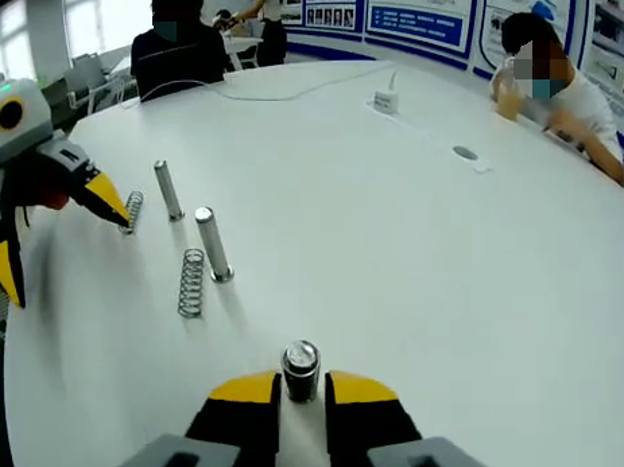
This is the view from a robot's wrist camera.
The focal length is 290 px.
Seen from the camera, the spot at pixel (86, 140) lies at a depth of 16.4 in.
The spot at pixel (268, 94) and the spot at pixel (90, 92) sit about 76.4 in from each other.
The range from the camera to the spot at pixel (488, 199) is 11.1 in.
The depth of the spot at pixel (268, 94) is 20.6 in.
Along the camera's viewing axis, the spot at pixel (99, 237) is 8.7 in out.
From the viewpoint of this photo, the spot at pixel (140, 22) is 108.7 in away.
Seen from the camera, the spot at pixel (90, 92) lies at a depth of 56.1 in.
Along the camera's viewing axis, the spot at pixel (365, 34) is 93.2 in out.
